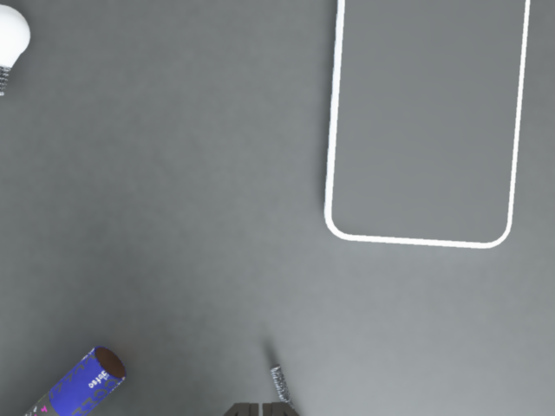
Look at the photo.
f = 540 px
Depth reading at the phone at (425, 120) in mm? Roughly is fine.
222 mm.

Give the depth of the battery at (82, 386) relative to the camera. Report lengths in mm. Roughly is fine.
Roughly 217 mm from the viewpoint.

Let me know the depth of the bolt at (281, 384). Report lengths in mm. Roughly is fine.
I'd estimate 229 mm.

